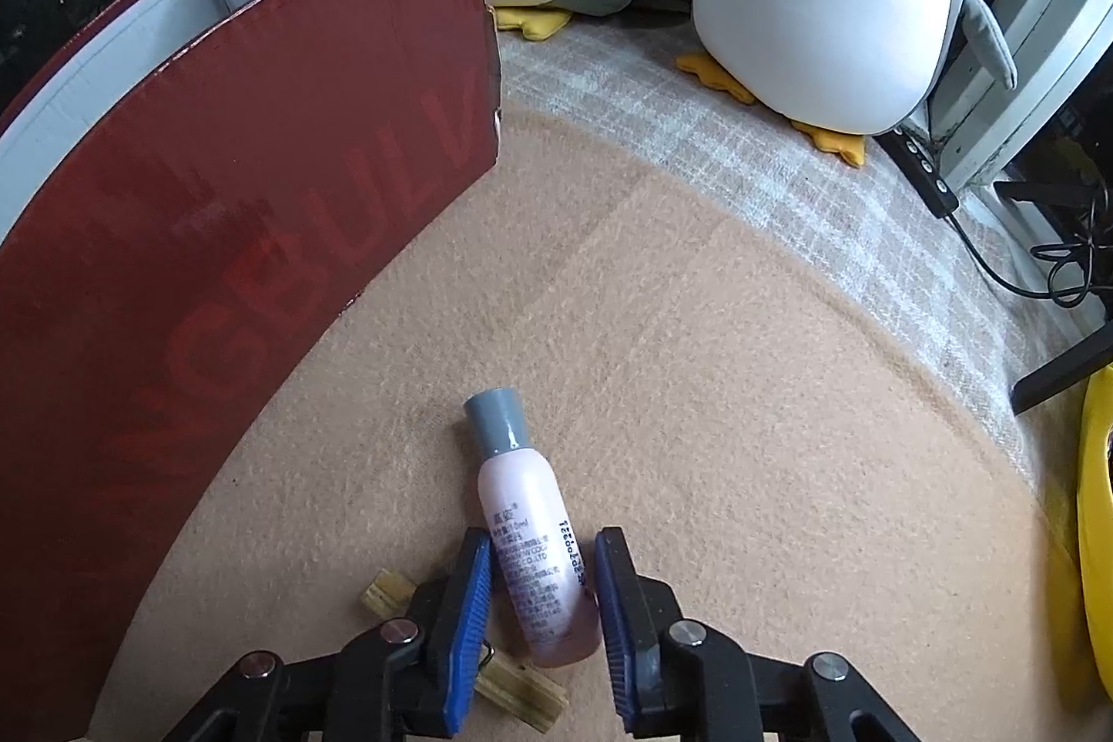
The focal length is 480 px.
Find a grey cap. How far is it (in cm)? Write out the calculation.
Pixel: (494, 414)
Endpoints: (488, 390), (506, 452)
Apparent span = √((506 − 488)² + (452 − 390)²) = 65 px
True span ≈ 1.7 cm
Distance from the camera = focal length × true span / apparent span = 480 × 1.7 / 65 = 12.6 cm
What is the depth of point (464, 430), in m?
0.13
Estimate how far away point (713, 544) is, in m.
0.13
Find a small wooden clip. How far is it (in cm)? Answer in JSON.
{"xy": [507, 681], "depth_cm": 10.6}
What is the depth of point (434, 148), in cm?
12.2
